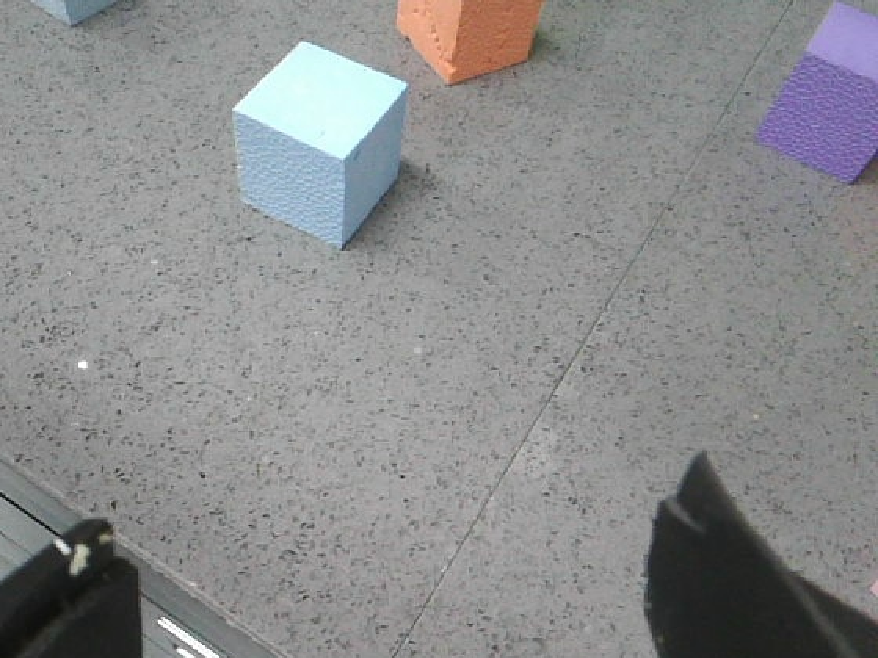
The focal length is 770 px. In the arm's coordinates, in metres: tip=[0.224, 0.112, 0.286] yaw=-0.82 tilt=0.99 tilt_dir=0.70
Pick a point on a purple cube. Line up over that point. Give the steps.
Purple cube: pixel (820, 121)
Going straight down, the gripper lands: below the picture
Error right in the picture ≈ 0.253 m
Error up in the picture ≈ 0.309 m
Picture right, in the arm's axes = (cos(yaw), sin(yaw)) = (cos(-0.82), sin(-0.82)) = (0.682, -0.731)
Picture up, in the arm's axes = (-sin(yaw), cos(yaw)) = (0.731, 0.682)
Move = error right × picture right + error up × picture up = 0.253 × (0.682, -0.731) + 0.309 × (0.731, 0.682) = (0.398, 0.026) m
Goal = tip + move = (0.224, 0.112) + (0.398, 0.026) = (0.622, 0.138) m
Distance to move = √(0.398² + 0.026²) = 0.399 m
Lined up before moving (within 0.02 m)? 0.399 ≥ 0.02, so no
